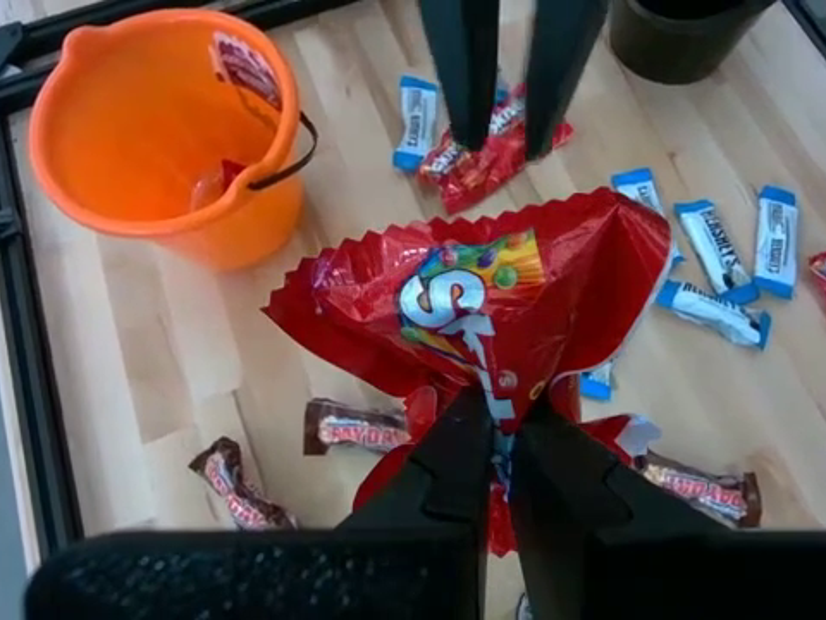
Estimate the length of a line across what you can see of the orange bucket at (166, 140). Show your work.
Real size ≈ 17.4 cm
Edge pixels: (43, 85), (301, 167)
Size in pixels = √((301 − 43)² + (167 − 85)²) = 271 px
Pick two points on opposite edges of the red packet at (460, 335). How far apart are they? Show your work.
Real size ≈ 5.3 cm
Edge pixels: (314, 255), (576, 399)
Size in pixels = √((576 − 314)² + (399 − 255)²) = 299 px
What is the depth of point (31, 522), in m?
0.389
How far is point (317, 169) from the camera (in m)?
0.485
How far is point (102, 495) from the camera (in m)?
0.406
